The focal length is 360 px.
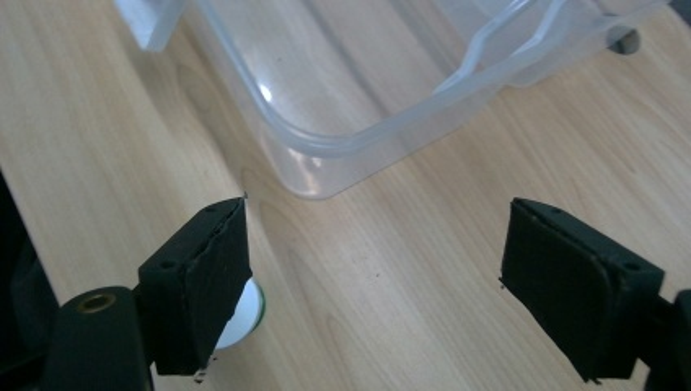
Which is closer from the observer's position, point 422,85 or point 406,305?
point 406,305

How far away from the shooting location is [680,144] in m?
0.321

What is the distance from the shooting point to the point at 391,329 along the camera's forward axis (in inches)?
9.14

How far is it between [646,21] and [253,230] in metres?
0.444

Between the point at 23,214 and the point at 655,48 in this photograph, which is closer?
the point at 23,214

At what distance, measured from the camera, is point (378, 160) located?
0.267 m

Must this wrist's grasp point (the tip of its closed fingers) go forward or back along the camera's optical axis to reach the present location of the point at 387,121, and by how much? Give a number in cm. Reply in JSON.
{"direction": "forward", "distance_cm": 5.8}

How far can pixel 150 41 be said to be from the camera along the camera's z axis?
0.686ft

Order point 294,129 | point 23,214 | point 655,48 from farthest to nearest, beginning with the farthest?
point 655,48
point 23,214
point 294,129

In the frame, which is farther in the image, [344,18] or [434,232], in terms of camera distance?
[344,18]

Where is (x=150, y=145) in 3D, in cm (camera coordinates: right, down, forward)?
(-13.5, -3.4, 24.6)

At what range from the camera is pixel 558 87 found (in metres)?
0.319

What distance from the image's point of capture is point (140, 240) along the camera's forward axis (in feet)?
0.742

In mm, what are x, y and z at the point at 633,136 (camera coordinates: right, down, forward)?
(258, -53, 315)

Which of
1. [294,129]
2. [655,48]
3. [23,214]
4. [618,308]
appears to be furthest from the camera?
[655,48]

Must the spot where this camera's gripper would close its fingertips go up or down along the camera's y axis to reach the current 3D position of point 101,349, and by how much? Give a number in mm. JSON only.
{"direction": "down", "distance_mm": 16}

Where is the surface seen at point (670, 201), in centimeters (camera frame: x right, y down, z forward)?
(27.7, 0.5, 29.9)

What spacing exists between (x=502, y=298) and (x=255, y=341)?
0.561 feet

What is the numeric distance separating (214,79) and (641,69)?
397mm

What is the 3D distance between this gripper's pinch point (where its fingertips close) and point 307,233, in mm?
137

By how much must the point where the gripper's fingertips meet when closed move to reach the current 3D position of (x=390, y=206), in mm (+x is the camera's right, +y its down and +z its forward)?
(24, 1, 146)

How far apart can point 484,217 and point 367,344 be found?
0.127m

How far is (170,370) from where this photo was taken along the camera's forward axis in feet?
0.225

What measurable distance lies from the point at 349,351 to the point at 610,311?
18.4cm

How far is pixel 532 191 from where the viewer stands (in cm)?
28.1

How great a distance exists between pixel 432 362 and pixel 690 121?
0.336 m

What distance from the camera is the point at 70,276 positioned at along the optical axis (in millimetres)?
214
